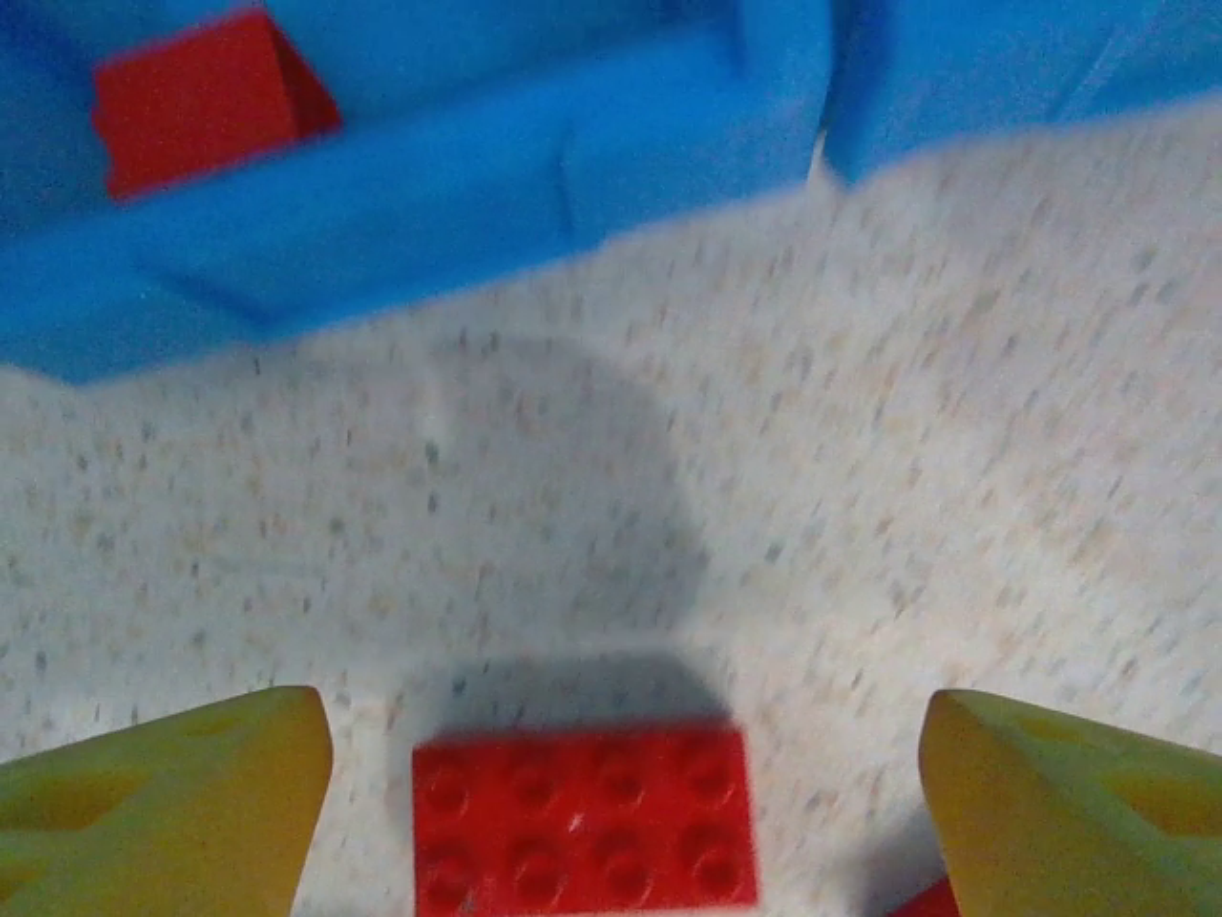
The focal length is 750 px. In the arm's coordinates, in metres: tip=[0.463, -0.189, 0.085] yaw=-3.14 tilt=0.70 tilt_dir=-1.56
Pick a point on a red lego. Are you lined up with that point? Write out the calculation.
Red lego: pixel (569, 822)
Going straight down, the gripper lands at: (623, 689)
Gap right in the picture ≈ -0.010 m
Gap up in the picture ≈ -0.023 m
Picture right, in the arm's axes = (cos(yaw), sin(yaw)) = (cos(-3.14), sin(-3.14)) = (-1.000, -0.002)
Picture up, in the arm's axes = (-sin(yaw), cos(yaw)) = (0.002, -1.000)
Move = gap right × picture right + gap up × picture up = -0.010 × (-1.000, -0.002) + (-0.023) × (0.002, -1.000) = (0.010, 0.023) m
Target = tip + move = (0.463, -0.189) + (0.010, 0.023) = (0.473, -0.166) m
Distance to move = √(0.010² + 0.023²) = 0.025 m
Lined up (within 0.02 m)? 0.025 ≥ 0.02, so no
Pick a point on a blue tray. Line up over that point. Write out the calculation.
Blue tray: pixel (520, 132)
Going straight down, the gripper lands at: (623, 689)
Gap right in the picture ≈ -0.017 m
Gap up in the picture ≈ 0.091 m
Picture right, in the arm's axes = (cos(yaw), sin(yaw)) = (cos(-3.14), sin(-3.14)) = (-1.000, -0.002)
Picture up, in the arm's axes = (-sin(yaw), cos(yaw)) = (0.002, -1.000)
Move = gap right × picture right + gap up × picture up = -0.017 × (-1.000, -0.002) + 0.091 × (0.002, -1.000) = (0.017, -0.091) m
Target = tip + move = (0.463, -0.189) + (0.017, -0.091) = (0.480, -0.280) m
Distance to move = √(0.017² + (-0.091)²) = 0.093 m
Lined up before moving (within 0.02 m)? 0.093 ≥ 0.02, so no
